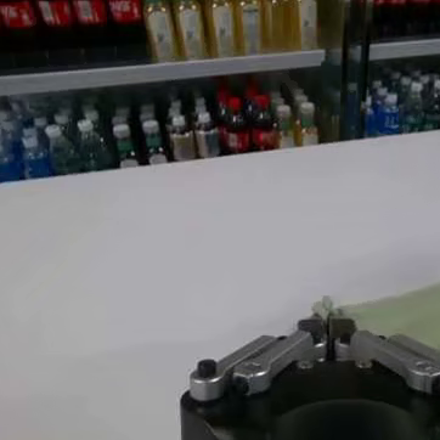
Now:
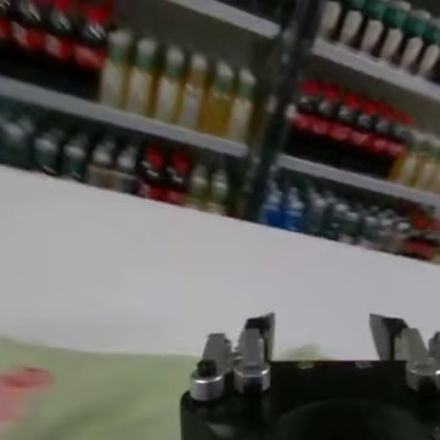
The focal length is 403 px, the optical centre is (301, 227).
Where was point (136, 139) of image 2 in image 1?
[201, 88]
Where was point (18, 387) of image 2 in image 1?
out of view
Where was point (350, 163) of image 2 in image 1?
out of view
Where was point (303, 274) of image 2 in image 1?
out of view
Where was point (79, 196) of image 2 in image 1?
[276, 170]
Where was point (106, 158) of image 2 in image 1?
[182, 120]
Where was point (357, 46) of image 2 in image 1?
out of view
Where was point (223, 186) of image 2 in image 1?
[310, 106]
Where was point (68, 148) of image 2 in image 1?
[144, 124]
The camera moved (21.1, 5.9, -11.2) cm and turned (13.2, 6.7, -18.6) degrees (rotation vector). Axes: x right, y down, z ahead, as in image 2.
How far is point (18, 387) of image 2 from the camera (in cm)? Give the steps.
Match in image 1: out of view, so can't triangulate
Depth ≈ 25.9 cm
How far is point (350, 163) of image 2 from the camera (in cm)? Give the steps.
Match in image 1: out of view, so can't triangulate
Depth ≈ 140.0 cm
